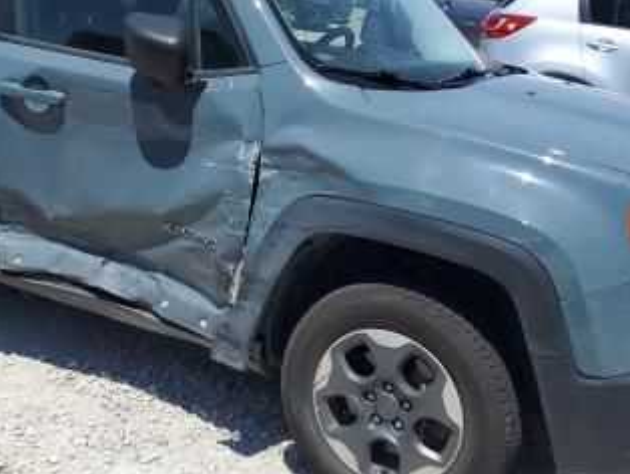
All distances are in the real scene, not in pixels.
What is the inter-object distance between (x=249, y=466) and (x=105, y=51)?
1563mm

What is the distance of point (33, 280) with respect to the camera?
3.80 metres

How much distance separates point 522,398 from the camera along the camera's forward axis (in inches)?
137

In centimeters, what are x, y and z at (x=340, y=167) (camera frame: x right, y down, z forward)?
(8, -22, 314)

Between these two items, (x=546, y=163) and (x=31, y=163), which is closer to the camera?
(x=546, y=163)

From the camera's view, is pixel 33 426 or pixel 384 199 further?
pixel 33 426

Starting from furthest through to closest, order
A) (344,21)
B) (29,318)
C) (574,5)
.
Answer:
(574,5) > (29,318) > (344,21)

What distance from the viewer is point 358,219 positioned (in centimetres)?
310

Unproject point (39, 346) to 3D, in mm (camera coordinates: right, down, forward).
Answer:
(-1178, 467, 4279)

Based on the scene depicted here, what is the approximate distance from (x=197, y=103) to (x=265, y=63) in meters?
0.27

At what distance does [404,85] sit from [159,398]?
1.56 m

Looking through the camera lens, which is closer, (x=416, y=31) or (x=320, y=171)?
(x=320, y=171)

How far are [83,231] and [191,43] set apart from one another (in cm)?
82

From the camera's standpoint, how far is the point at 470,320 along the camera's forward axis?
3143 mm

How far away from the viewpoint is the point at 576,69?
819cm

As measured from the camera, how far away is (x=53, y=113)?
362cm

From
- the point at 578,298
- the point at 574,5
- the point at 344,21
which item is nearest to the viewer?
the point at 578,298

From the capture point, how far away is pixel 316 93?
324cm

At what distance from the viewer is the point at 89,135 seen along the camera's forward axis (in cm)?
357

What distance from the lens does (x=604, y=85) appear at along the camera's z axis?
8064 mm

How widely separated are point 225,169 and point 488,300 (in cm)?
95

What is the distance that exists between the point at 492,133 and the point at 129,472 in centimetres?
165

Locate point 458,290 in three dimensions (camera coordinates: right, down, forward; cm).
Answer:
(45, 17, 323)
